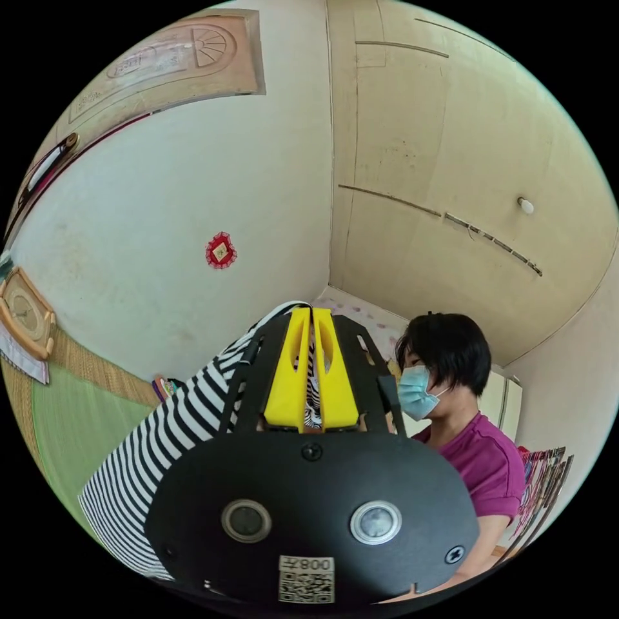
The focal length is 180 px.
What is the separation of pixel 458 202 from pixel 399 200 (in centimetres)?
78.2

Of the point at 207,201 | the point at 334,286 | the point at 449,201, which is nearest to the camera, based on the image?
the point at 207,201

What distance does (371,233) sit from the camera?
2.558 metres

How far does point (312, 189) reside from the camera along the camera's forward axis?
2.028 metres

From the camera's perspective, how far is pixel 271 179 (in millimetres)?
1462

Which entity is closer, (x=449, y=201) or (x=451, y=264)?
(x=449, y=201)

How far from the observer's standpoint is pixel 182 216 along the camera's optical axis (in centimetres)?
97.5

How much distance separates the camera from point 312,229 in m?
2.479

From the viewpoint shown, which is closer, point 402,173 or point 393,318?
point 402,173

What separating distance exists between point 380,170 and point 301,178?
1.053m

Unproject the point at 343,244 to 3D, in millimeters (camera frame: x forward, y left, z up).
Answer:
(2984, -546, 1221)

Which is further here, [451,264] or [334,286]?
[334,286]

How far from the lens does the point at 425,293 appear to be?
8.774 feet

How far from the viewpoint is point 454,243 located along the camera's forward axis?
6.149 feet

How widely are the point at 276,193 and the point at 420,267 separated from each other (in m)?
2.254

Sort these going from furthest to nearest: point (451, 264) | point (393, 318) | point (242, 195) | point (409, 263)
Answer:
point (393, 318) > point (409, 263) > point (451, 264) > point (242, 195)

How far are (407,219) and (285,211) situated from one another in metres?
1.618

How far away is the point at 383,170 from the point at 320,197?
0.960 metres

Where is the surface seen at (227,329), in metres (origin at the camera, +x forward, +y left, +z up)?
(1.919, 0.958, -0.166)

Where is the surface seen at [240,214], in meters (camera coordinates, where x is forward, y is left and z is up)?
(1.397, 0.644, 0.889)

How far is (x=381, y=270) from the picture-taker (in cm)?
291.3

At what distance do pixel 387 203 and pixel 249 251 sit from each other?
6.312 ft

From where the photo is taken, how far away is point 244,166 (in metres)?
1.151
